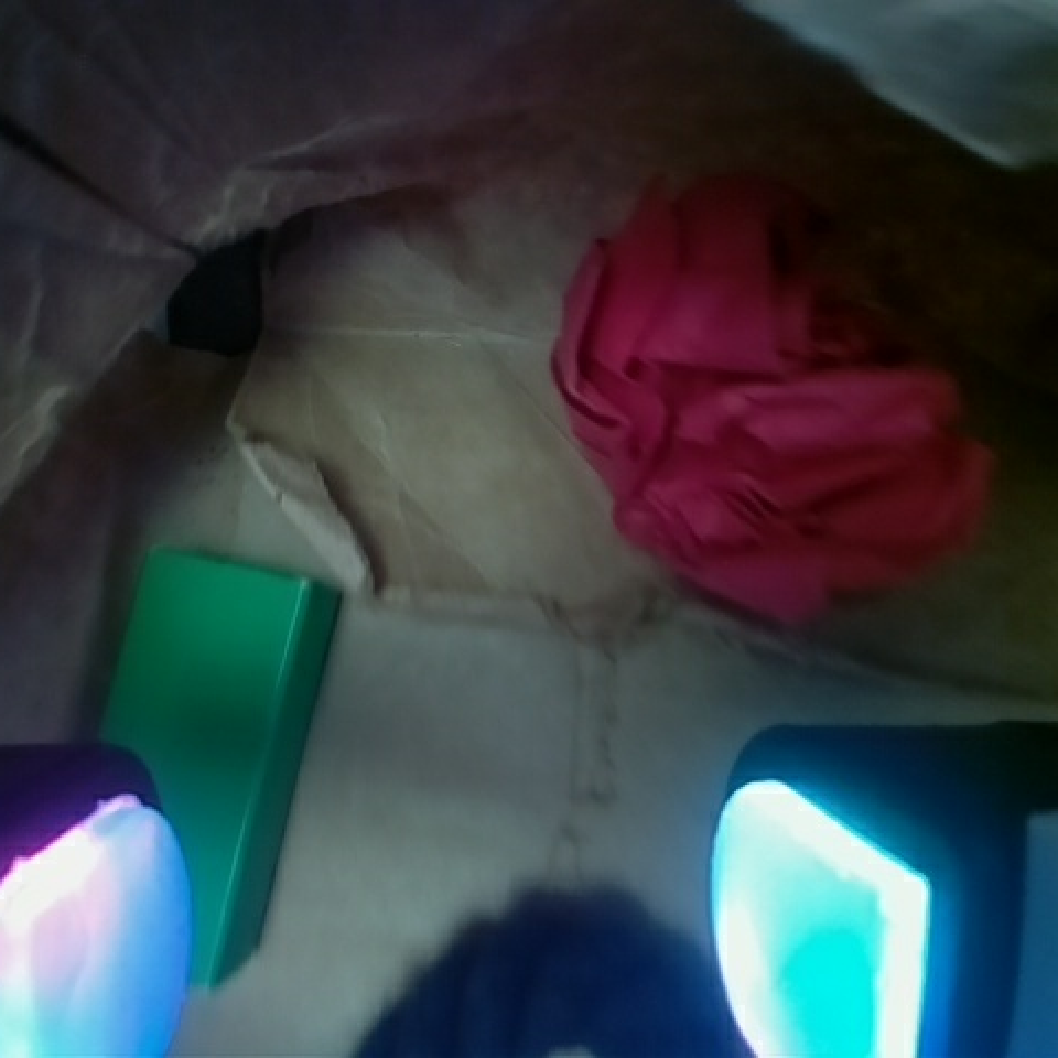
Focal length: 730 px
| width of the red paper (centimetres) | 5.8 |
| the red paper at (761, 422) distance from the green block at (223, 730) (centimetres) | 8.7 |
